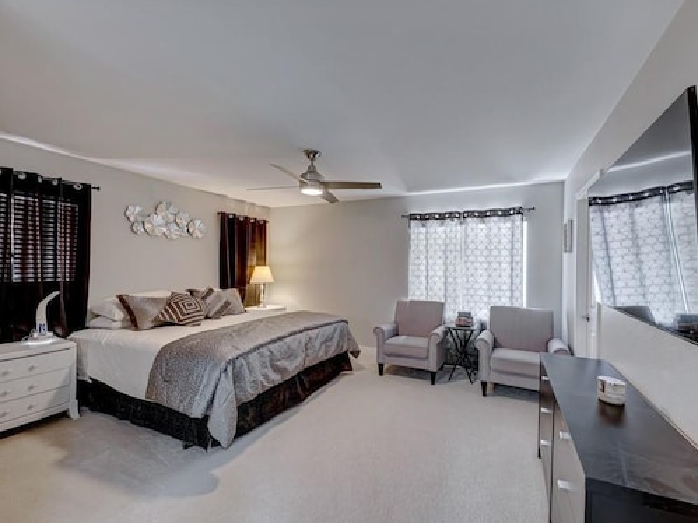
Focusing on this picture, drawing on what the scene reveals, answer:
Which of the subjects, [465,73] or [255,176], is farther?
[255,176]

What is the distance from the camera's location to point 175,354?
2.66 meters

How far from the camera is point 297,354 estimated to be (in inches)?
128

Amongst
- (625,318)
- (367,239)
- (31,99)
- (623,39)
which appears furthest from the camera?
(367,239)

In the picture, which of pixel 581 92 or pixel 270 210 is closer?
pixel 581 92

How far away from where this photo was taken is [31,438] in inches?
106

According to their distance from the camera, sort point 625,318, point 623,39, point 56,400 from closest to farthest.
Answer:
point 623,39, point 625,318, point 56,400

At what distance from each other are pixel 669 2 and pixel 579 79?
53 centimetres

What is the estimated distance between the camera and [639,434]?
1135mm

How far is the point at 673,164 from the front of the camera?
0.98 m

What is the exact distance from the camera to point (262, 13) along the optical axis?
1442 mm

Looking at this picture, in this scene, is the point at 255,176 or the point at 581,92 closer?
the point at 581,92

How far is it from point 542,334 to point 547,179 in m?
1.81

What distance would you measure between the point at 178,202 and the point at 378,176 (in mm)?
2604

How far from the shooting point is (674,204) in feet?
3.19

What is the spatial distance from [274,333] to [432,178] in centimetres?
246

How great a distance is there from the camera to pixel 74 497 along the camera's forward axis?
2.01 meters

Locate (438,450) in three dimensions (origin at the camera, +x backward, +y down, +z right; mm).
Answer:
(-2401, 1404, 670)

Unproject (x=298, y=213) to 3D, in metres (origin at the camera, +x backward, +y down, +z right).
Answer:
(-5.74, -0.81, -0.83)

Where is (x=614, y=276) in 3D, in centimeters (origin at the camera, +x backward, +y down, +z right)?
(-146, 7, 123)

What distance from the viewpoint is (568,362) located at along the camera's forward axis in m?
1.97

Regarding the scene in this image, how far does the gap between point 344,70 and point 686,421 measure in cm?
213

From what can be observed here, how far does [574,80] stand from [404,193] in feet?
9.85
